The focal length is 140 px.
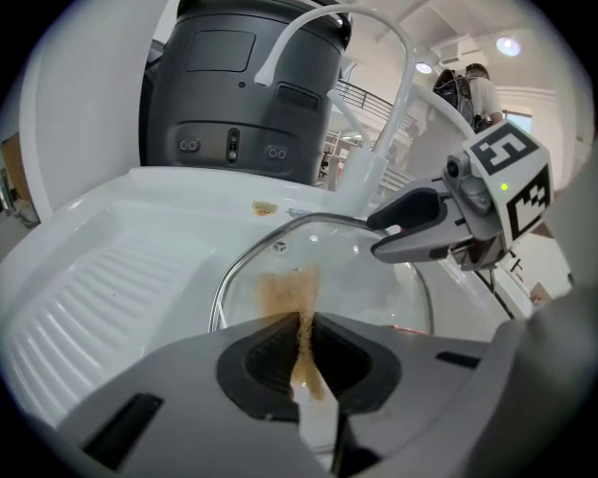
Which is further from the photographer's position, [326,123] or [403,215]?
[326,123]

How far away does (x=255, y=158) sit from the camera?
1.179ft

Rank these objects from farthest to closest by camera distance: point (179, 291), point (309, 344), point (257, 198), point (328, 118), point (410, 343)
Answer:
point (328, 118) → point (257, 198) → point (179, 291) → point (309, 344) → point (410, 343)

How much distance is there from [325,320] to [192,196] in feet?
0.833

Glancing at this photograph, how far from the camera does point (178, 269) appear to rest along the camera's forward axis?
0.146 m

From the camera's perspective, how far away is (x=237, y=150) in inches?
13.02

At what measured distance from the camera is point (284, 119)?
31.8 centimetres

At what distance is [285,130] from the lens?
1.107 feet

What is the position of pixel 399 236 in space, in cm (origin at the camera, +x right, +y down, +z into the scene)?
(10.6, -0.2, 13.2)

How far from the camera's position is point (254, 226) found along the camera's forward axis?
185 millimetres

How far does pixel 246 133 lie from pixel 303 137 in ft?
0.529

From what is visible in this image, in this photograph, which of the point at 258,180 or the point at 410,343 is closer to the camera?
the point at 410,343

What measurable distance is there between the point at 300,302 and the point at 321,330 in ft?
0.083

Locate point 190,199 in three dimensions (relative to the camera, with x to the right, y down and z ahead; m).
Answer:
(-0.171, -0.063, 0.193)

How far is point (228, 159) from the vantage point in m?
0.337

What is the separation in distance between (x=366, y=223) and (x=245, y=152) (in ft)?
1.153

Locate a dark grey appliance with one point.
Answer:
[243,88]

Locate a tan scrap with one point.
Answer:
(264, 208)

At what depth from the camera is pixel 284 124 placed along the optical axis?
326 millimetres
